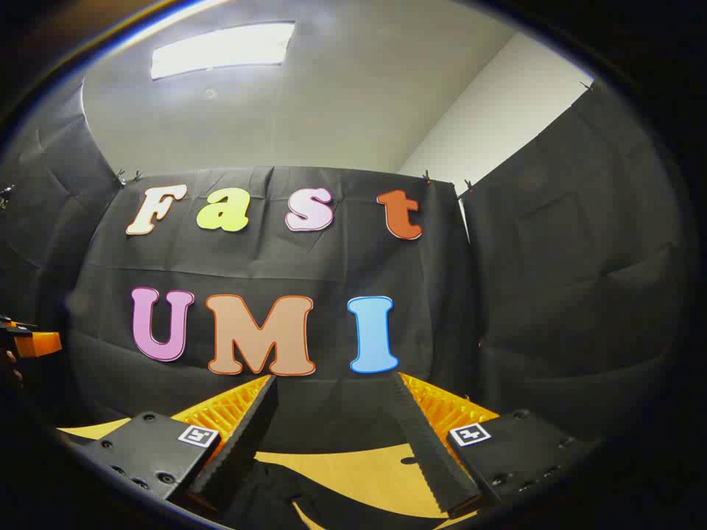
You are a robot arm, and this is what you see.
Depth comparison between the spot at pixel x=458, y=249 and the spot at pixel x=465, y=172: which is farther?
Answer: spot at pixel x=465, y=172
which of the spot at pixel x=439, y=251 and the spot at pixel x=409, y=114 does the camera see from farther away
Answer: spot at pixel x=409, y=114
Which object, the spot at pixel x=171, y=263 or the spot at pixel x=370, y=154, has more distance to the camera?
Answer: spot at pixel x=370, y=154
